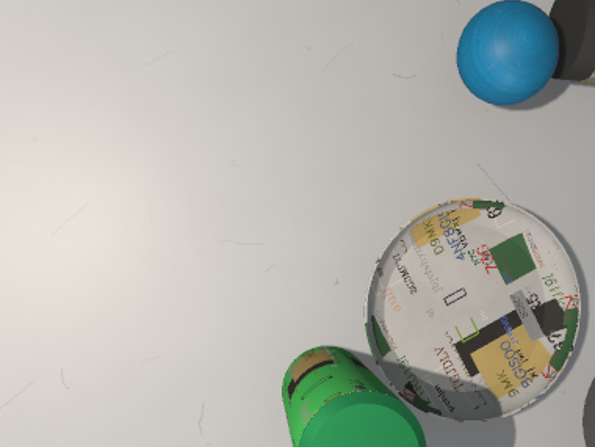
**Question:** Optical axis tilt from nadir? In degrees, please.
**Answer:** 5 degrees.

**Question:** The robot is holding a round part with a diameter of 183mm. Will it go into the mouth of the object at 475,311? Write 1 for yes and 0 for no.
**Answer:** 0

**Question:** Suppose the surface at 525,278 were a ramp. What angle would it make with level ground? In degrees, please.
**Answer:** 0 degrees.

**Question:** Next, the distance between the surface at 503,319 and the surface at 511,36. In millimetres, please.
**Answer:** 163mm.

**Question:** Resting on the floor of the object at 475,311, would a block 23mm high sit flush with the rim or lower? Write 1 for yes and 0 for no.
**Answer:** 0

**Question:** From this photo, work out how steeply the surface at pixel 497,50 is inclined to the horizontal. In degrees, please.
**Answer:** 36 degrees.

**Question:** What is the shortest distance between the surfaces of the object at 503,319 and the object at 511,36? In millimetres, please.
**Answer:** 54mm.

